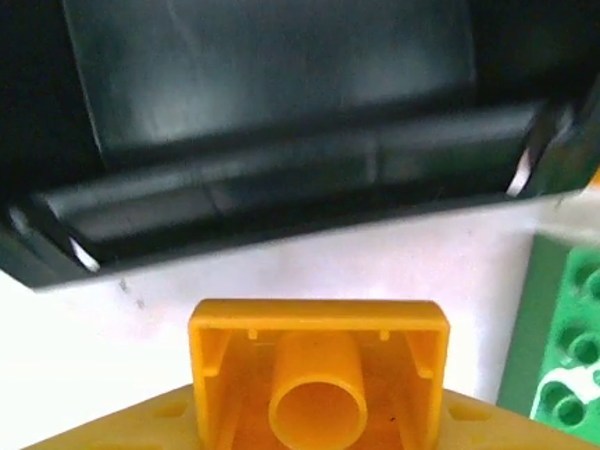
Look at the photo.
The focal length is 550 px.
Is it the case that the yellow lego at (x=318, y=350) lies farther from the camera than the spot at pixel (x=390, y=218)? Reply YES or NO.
NO
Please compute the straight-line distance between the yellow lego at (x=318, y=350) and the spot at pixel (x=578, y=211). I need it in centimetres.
10.6 cm
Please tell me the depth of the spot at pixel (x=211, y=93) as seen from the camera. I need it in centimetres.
13.8 cm
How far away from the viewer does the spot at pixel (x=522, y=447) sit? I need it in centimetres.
7.1 cm
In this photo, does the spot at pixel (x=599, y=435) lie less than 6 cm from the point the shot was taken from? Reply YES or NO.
NO
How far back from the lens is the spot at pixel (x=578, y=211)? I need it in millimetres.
147 mm
